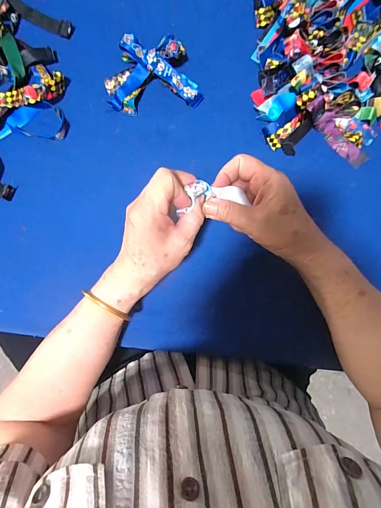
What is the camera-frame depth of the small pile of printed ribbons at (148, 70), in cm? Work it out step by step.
Opposite edges: (104, 85), (198, 86)
Physical span parallel to the image plane ≈ 12.5 cm
Apparent span = √((198 − 104)² + (86 − 85)²) = 94 px
Focal length ≈ 290 px
Distance from the camera = focal length × physical span ÷ apparent span = 290 × 12.5 ÷ 94 = 38.6 cm
